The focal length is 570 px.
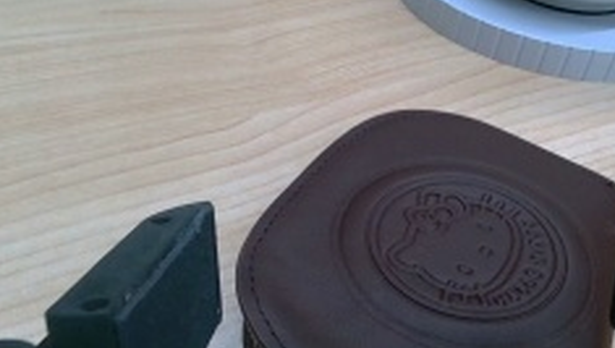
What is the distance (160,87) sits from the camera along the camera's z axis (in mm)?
224

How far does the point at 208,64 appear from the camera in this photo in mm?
239

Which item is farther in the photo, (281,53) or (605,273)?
(281,53)

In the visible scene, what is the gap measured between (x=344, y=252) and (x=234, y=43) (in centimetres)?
14.5

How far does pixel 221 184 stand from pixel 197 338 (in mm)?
98

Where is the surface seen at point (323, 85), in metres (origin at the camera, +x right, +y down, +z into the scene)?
(0.007, -0.036, 0.232)

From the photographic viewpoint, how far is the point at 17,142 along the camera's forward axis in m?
0.197

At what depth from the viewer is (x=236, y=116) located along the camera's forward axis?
8.42 inches

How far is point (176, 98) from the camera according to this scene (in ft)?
0.720

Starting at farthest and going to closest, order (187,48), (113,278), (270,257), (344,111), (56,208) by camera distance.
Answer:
(187,48) → (344,111) → (56,208) → (270,257) → (113,278)

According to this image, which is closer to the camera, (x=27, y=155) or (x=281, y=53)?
(x=27, y=155)

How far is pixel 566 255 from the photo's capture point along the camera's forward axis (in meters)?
0.135

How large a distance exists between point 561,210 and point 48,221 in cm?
14.6

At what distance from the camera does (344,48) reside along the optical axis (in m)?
0.254

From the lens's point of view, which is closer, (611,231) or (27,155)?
(611,231)

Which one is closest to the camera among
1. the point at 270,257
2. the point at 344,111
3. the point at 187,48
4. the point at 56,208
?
the point at 270,257

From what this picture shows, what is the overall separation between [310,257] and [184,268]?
5.0 centimetres

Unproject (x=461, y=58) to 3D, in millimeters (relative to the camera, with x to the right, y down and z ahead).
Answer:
(70, -52, 254)

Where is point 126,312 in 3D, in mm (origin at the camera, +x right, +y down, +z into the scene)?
(-21, 17, 69)

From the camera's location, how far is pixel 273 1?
0.282 meters

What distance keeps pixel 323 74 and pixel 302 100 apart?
0.021 metres

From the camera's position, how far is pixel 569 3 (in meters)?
0.261
